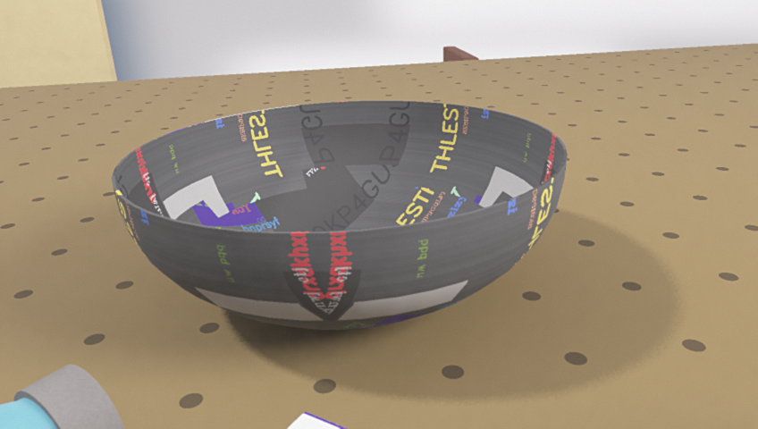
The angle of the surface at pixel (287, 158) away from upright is 31 degrees.
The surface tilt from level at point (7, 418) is 22 degrees.
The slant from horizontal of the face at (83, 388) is 26 degrees.
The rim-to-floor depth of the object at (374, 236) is 5.9 centimeters.
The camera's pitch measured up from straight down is 68 degrees.
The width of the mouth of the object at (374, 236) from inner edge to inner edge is 17.7 centimeters.
